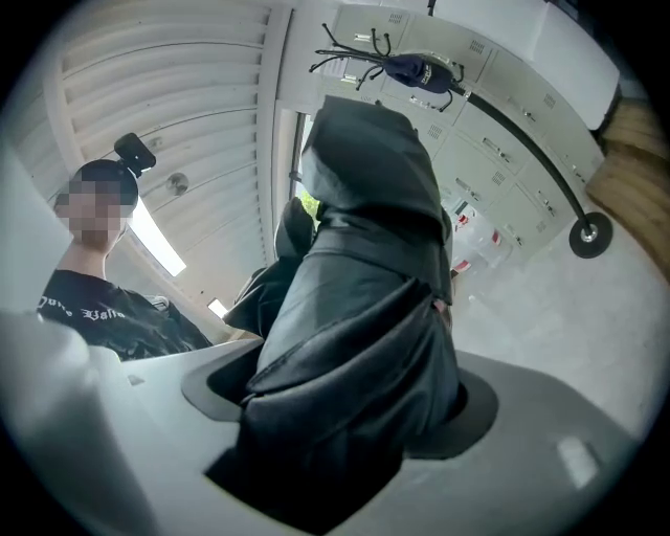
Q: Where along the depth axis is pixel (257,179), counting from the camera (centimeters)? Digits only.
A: 207
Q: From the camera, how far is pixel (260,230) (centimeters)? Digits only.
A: 284
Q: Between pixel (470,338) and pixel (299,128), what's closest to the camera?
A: pixel (470,338)
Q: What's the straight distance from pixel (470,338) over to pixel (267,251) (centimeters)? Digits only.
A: 360
